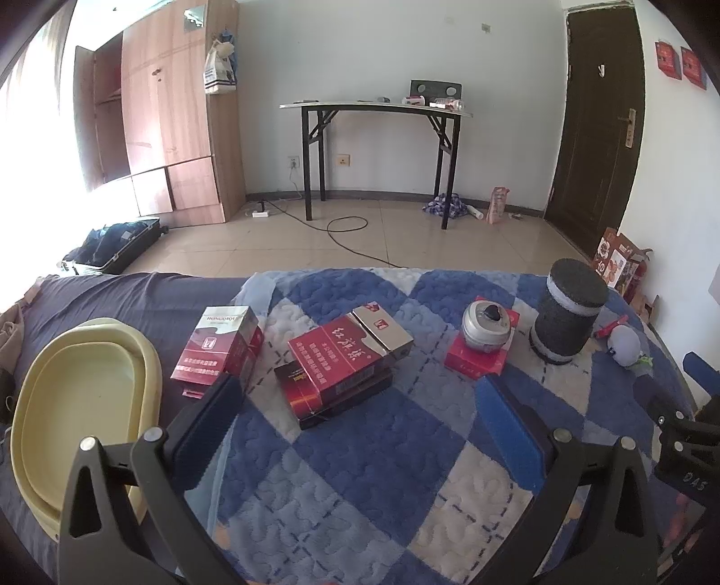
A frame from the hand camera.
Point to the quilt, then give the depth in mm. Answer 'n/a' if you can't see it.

(360, 472), 187 millimeters

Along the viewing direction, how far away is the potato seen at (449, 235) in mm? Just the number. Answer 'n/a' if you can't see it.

n/a

